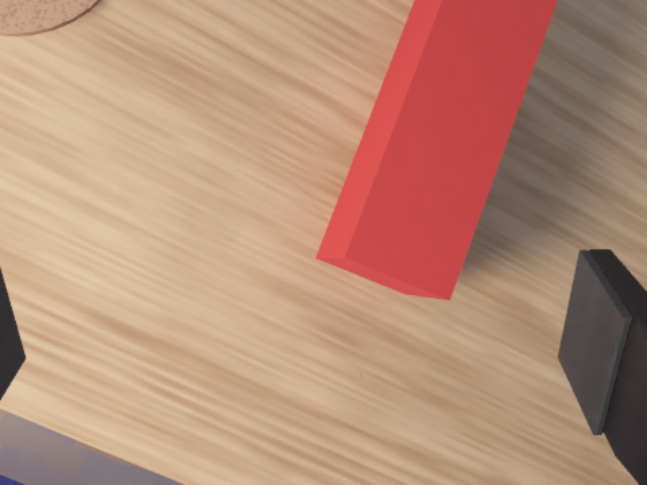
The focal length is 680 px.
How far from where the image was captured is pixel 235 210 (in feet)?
1.03

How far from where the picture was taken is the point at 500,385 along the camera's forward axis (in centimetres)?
34.0

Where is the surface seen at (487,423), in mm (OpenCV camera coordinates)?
(81, 90, 338)

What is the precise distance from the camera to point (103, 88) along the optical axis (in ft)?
0.99

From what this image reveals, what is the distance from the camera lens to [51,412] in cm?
29.3

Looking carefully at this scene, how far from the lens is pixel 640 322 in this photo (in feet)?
0.32

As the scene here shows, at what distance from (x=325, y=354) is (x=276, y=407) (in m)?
0.03

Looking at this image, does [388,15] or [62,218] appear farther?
[388,15]

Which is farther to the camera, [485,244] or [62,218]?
[485,244]

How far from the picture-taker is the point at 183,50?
31.0 centimetres

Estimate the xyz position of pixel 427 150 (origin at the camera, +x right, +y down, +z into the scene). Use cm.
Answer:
(4.3, -3.8, 27.7)

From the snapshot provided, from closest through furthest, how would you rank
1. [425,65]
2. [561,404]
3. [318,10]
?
[425,65]
[318,10]
[561,404]

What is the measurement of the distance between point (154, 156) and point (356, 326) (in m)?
0.12

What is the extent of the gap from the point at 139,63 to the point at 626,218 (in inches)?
10.11

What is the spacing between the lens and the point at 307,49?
323mm

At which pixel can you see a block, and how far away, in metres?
(434, 143), 0.278 metres

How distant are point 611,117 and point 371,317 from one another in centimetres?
16.7

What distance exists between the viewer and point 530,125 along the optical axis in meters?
0.35
